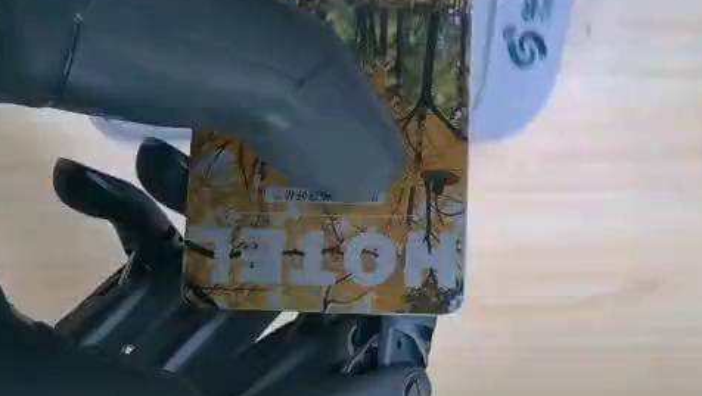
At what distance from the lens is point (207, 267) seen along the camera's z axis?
12.4 centimetres

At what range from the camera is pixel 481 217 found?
0.818 ft

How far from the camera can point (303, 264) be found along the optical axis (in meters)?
0.12

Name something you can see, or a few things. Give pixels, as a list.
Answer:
- white sensor (528,13)
- card (334,211)

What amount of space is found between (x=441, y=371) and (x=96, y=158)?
20.0 centimetres

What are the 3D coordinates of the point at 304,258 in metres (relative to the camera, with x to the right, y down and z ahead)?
(-0.009, 0.012, 0.123)

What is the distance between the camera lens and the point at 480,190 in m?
0.24

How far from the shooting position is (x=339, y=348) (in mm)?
128

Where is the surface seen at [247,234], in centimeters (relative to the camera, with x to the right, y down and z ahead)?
(-2.0, 0.7, 12.4)

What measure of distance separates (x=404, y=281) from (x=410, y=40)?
46mm

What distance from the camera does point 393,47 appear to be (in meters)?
0.12

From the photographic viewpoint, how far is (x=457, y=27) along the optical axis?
12.5 centimetres

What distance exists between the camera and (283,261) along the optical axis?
0.403 feet
